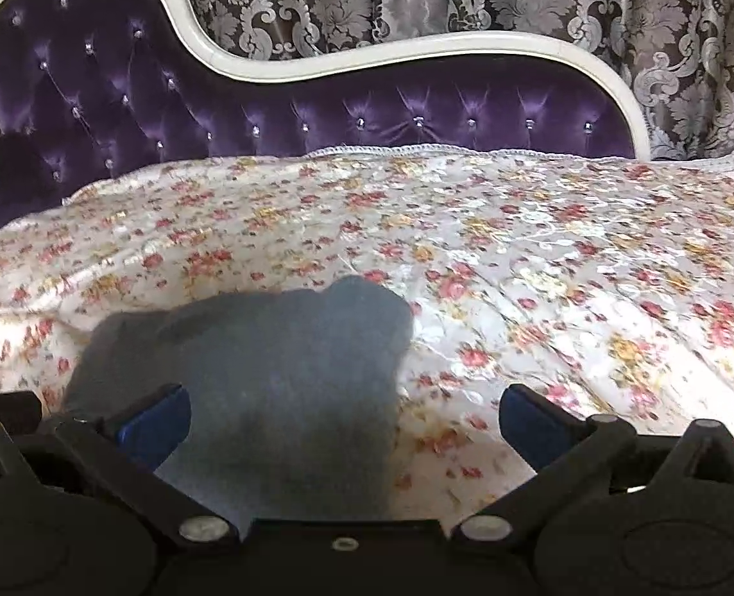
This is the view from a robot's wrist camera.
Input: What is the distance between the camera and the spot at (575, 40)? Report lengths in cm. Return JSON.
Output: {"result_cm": 66.8}
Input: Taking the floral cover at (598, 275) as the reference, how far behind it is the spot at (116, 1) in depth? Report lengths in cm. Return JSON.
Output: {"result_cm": 28.1}
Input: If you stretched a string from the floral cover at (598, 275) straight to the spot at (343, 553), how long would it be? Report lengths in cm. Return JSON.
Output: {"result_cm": 40.9}
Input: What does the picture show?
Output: It shows a gripper's view of a grey cloth item lying on a flower-patterned bed with a purple headboard.
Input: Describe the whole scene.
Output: A grey piece of fabric lies on a bed spread with a cream cover printed with red, pink and yellow flowers. Behind it is a purple tufted headboard with shiny buttons and a curved cream frame, with grey patterned curtains beyond. The black jaws of a gripper with dark blue pads reach in from the bottom of the picture.
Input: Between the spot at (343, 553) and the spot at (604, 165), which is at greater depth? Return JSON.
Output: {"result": "spot at (604, 165)"}
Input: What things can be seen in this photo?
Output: A bed with a tufted headboard, a floral cover, a piece of grey fabric, patterned curtains and a black gripper with blue pads are in view.
